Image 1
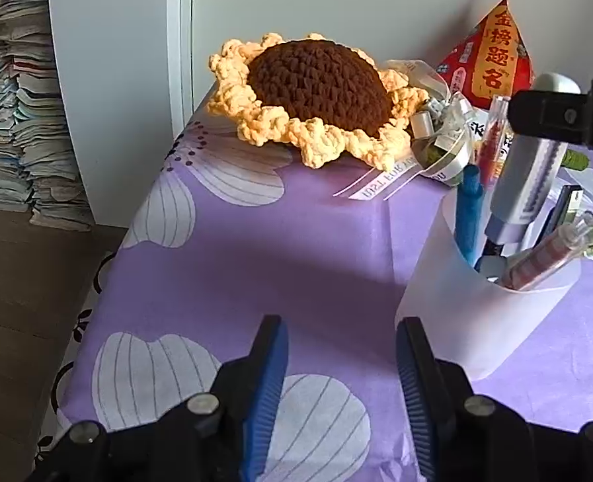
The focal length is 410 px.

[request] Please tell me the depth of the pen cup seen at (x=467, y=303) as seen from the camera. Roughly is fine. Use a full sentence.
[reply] The z-distance from the camera to the pen cup seen at (x=467, y=303) is 16 centimeters.
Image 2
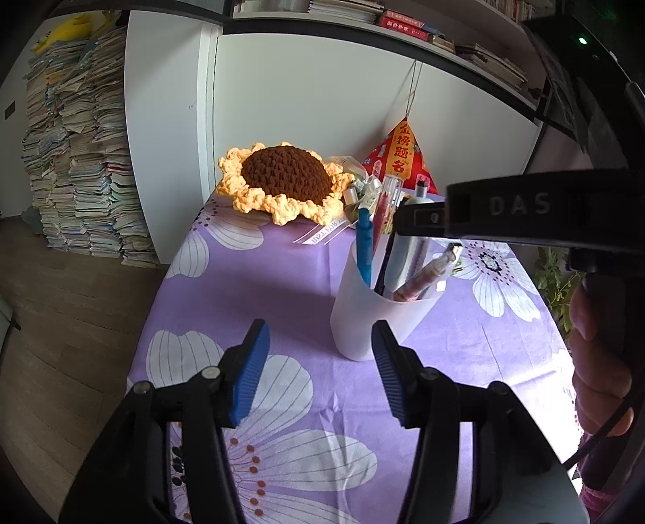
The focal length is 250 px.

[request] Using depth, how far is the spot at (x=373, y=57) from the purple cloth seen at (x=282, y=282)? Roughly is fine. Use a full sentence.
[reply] From the spot at (x=373, y=57) to the purple cloth seen at (x=282, y=282) it is 59 centimeters.
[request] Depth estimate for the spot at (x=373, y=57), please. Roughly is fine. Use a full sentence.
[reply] From where the picture was taken, the spot at (x=373, y=57) is about 44 centimeters away.
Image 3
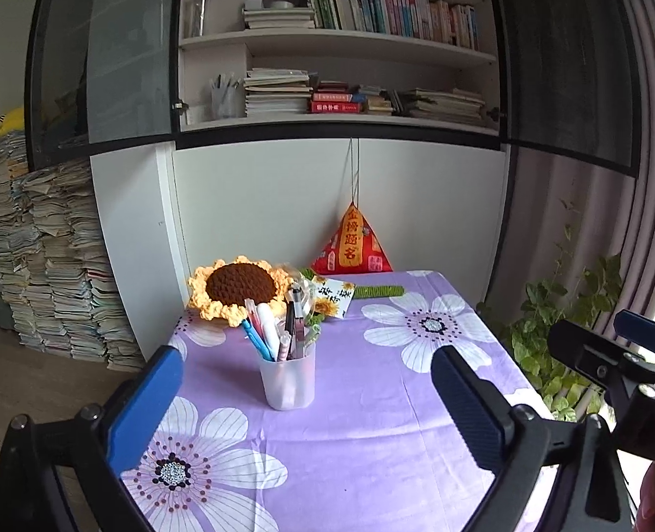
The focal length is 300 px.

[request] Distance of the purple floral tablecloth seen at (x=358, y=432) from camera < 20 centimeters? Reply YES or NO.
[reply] NO.
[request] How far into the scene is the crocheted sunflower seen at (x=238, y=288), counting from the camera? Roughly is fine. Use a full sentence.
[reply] The range from the camera to the crocheted sunflower seen at (x=238, y=288) is 51 centimeters.
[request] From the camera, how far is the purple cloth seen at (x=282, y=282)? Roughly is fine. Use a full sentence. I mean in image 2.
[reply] The depth at the purple cloth seen at (x=282, y=282) is 26 centimeters.
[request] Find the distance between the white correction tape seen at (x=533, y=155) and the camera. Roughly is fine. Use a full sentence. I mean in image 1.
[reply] The z-distance from the camera to the white correction tape seen at (x=533, y=155) is 14 centimeters.
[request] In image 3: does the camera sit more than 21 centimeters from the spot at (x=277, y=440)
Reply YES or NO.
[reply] YES.
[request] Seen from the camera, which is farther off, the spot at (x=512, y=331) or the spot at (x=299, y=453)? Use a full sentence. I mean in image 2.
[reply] When the spot at (x=512, y=331) and the spot at (x=299, y=453) are compared by camera distance, the farther is the spot at (x=512, y=331).
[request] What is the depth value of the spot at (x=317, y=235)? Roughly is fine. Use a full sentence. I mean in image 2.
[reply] The distance from the camera to the spot at (x=317, y=235) is 31 centimeters.
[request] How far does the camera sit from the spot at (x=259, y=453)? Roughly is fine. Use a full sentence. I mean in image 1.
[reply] The estimated depth of the spot at (x=259, y=453) from the camera is 8 centimeters.
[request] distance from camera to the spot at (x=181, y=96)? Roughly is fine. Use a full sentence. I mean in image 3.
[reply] The camera sees the spot at (x=181, y=96) at a depth of 69 centimeters.
